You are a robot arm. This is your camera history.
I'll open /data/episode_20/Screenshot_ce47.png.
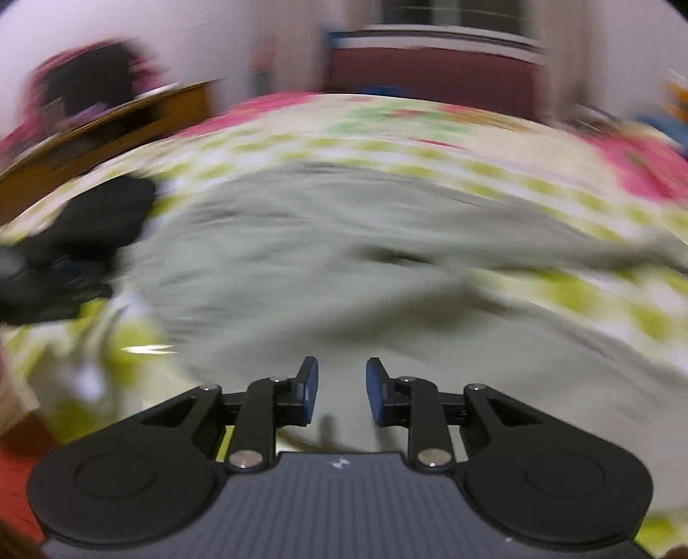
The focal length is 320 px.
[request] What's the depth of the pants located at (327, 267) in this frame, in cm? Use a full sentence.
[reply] The pants located at (327, 267) are at a depth of 30.4 centimeters.
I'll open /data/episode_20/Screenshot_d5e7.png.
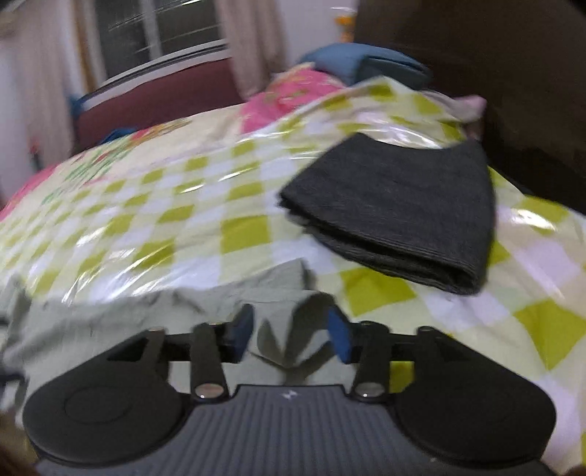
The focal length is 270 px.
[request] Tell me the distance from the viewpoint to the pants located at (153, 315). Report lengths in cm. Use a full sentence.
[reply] From the lens, the pants located at (153, 315) are about 22.4 centimeters away.
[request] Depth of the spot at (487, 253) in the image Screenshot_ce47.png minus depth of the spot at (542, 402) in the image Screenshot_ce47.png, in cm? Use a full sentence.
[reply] The distance from the camera to the spot at (487, 253) in the image Screenshot_ce47.png minus the distance to the spot at (542, 402) in the image Screenshot_ce47.png comes out to 12.8 centimeters.
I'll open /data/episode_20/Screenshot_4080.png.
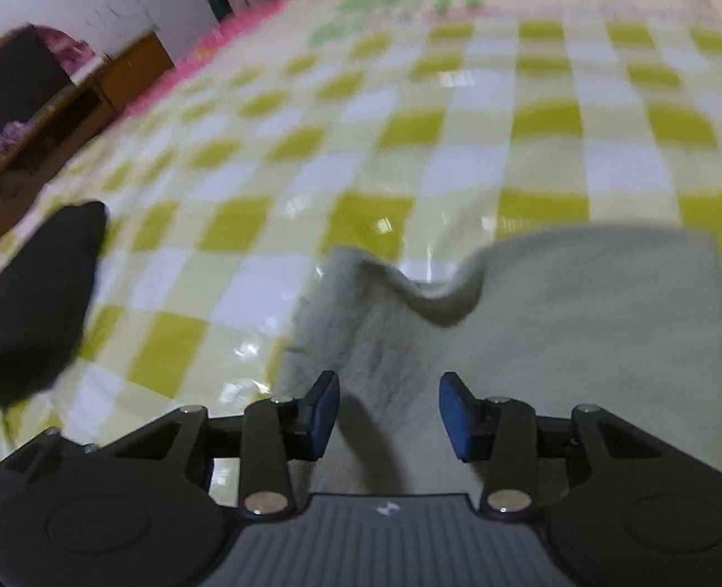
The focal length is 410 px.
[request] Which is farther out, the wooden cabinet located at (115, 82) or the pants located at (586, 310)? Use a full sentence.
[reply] Seen from the camera, of the wooden cabinet located at (115, 82) and the pants located at (586, 310) the further one is the wooden cabinet.
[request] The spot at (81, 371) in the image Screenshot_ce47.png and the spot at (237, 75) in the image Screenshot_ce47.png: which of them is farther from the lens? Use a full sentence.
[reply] Ranking the spot at (81, 371) in the image Screenshot_ce47.png and the spot at (237, 75) in the image Screenshot_ce47.png by depth, the farther comes out as the spot at (237, 75) in the image Screenshot_ce47.png.
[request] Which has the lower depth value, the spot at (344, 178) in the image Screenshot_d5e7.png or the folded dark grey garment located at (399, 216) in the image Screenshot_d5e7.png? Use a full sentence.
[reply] Of the spot at (344, 178) in the image Screenshot_d5e7.png and the folded dark grey garment located at (399, 216) in the image Screenshot_d5e7.png, nearest the camera position is the folded dark grey garment located at (399, 216) in the image Screenshot_d5e7.png.
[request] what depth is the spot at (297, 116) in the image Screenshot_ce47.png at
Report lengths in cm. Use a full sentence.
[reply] Looking through the camera, the spot at (297, 116) in the image Screenshot_ce47.png is about 89.7 centimeters away.
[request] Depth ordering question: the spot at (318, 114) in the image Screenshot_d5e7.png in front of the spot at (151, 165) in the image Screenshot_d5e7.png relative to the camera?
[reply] Yes.
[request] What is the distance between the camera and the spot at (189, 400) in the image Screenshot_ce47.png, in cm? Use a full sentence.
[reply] The camera is separated from the spot at (189, 400) in the image Screenshot_ce47.png by 7.9 centimeters.
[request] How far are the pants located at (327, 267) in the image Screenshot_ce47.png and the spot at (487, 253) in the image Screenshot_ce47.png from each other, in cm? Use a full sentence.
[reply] The actual distance between the pants located at (327, 267) in the image Screenshot_ce47.png and the spot at (487, 253) in the image Screenshot_ce47.png is close to 16.4 centimeters.
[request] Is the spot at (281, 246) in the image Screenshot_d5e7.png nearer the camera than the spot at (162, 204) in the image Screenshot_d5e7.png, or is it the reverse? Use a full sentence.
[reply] Of the spot at (281, 246) in the image Screenshot_d5e7.png and the spot at (162, 204) in the image Screenshot_d5e7.png, the one in front from the camera's view is the spot at (281, 246) in the image Screenshot_d5e7.png.
